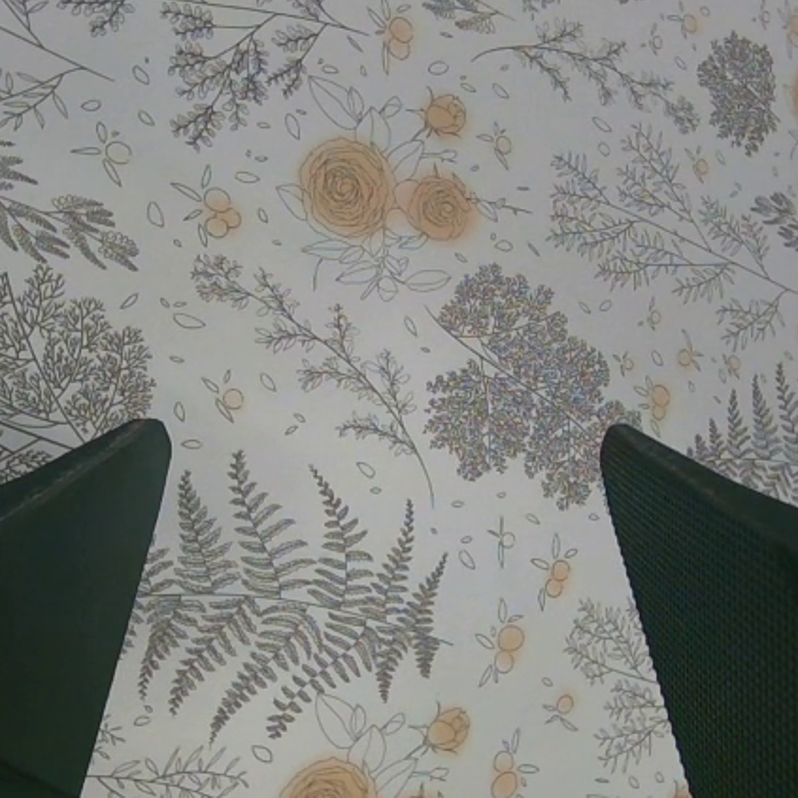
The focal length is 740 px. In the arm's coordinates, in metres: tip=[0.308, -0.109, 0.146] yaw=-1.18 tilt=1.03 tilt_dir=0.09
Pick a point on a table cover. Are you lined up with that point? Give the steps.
Table cover: pixel (397, 193)
Going straight down, the gripper lands at: (221, 429)
Offset right in the image ≈ 0.067 m
Offset up in the image ≈ 0.095 m
Image right, in the arm's axes = (cos(yaw), sin(yaw)) = (cos(-1.18), sin(-1.18)) = (0.381, -0.925)
Image up, in the arm's axes = (-sin(yaw), cos(yaw)) = (0.925, 0.381)
Move = offset right × image right + offset up × image up = 0.067 × (0.381, -0.925) + 0.095 × (0.925, 0.381) = (0.113, -0.026) m
New position = tip + move = (0.308, -0.109) + (0.113, -0.026) = (0.421, -0.135) m
Length of the move = √(0.113² + (-0.026)²) = 0.116 m
Lined up (within 0.02 m)? 0.116 ≥ 0.02, so no
